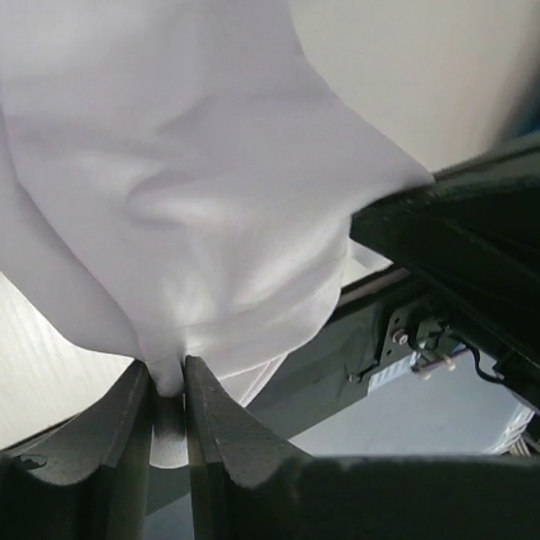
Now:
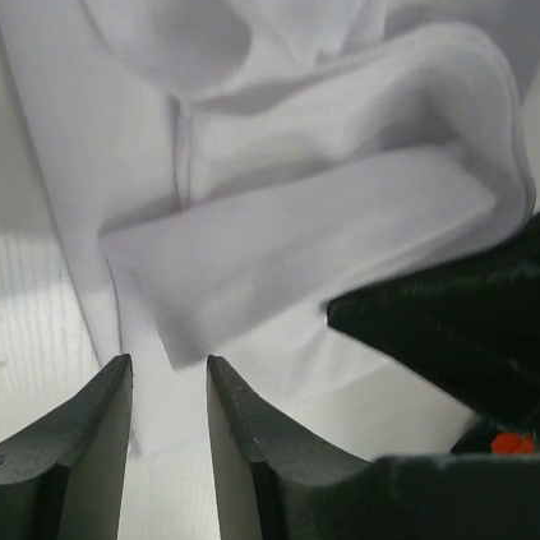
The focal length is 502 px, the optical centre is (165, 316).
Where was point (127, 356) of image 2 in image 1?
on the gripper
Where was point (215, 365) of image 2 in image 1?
on the gripper
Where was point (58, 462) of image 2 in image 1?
on the gripper
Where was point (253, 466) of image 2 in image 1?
on the gripper
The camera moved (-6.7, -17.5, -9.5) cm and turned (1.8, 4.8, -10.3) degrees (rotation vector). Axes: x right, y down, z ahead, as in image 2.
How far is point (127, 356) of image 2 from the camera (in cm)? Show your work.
In image 1: it moves with the camera, so can't triangulate
Depth by eye ≈ 14.6 cm
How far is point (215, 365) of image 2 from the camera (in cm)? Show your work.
In image 1: it moves with the camera, so can't triangulate
Depth by eye ≈ 13.1 cm
